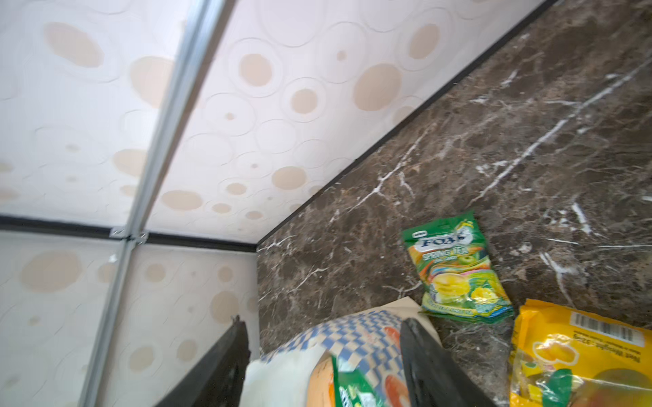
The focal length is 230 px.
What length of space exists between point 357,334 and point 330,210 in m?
0.413

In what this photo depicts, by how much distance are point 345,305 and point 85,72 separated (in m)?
0.631

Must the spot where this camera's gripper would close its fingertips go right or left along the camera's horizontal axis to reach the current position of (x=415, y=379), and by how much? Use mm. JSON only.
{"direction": "right", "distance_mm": 33}

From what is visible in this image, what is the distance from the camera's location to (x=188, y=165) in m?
0.563

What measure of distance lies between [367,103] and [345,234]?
304 millimetres

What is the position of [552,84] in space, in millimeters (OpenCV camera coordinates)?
(346, -167, 349)

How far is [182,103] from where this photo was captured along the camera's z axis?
16.03 inches

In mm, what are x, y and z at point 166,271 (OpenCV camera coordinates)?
(-534, 222, 763)

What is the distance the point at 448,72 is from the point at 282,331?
78.0 centimetres

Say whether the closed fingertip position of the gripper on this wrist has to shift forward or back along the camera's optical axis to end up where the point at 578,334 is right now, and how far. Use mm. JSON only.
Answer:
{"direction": "forward", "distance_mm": 143}

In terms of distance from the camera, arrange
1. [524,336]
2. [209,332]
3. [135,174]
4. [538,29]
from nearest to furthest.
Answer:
[524,336], [538,29], [135,174], [209,332]

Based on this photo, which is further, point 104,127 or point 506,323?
point 104,127

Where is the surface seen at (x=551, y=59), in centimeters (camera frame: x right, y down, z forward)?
(35.3, -20.8, 35.7)

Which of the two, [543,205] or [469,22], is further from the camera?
[469,22]

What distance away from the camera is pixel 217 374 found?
2.68 inches

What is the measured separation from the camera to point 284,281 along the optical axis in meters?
0.757

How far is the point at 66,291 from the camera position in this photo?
596 millimetres

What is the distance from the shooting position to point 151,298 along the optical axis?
70.7 cm

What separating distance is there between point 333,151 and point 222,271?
24.61 inches

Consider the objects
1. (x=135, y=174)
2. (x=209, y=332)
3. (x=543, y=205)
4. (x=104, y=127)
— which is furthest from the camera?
(x=209, y=332)

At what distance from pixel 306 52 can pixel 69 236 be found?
807 mm

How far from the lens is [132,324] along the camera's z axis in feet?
2.140

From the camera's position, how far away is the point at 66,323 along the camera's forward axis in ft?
1.877

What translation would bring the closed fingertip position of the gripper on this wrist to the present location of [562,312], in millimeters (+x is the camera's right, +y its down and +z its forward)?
(269, 67, 163)

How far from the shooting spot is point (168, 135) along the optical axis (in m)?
0.458

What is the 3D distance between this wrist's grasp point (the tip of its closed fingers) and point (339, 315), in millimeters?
513
